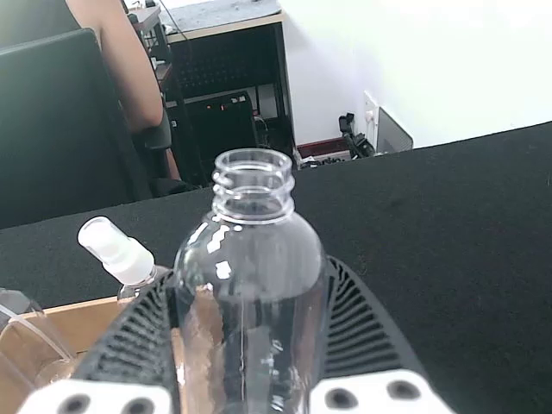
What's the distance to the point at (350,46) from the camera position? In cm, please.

It's roughly 143.3 cm from the lens.

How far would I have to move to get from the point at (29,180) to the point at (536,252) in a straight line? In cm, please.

approx 70.9 cm

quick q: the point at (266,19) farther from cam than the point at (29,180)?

yes

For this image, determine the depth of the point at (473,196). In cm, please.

Maybe 36.6 cm.

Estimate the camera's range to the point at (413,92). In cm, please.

Around 100.3 cm.

